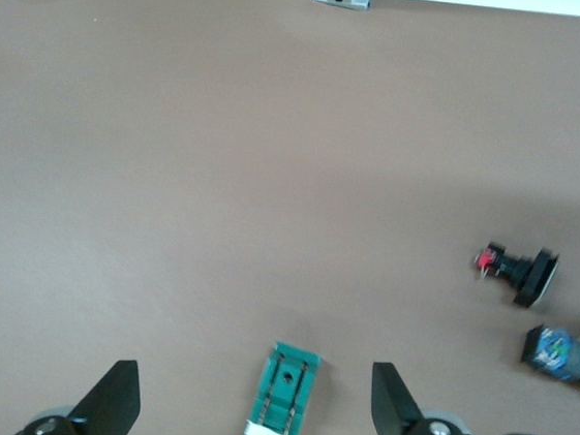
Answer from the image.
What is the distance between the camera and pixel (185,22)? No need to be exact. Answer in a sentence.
Pixel (185,22) sits 60 centimetres from the camera.
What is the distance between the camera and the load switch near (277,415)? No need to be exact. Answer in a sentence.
The load switch near (277,415) sits 32 centimetres from the camera.
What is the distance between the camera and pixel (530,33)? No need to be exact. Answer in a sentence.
Pixel (530,33) sits 55 centimetres from the camera.
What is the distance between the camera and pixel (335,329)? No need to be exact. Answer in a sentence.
Pixel (335,329) sits 39 centimetres from the camera.
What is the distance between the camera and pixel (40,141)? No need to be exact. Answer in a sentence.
Pixel (40,141) sits 51 centimetres from the camera.
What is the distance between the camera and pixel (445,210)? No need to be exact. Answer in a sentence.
Pixel (445,210) sits 44 centimetres from the camera.
